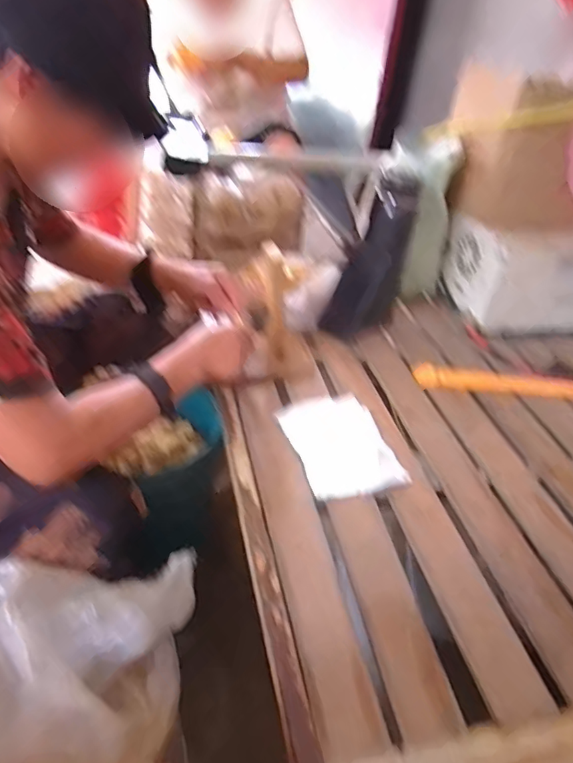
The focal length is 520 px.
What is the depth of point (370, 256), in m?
0.817
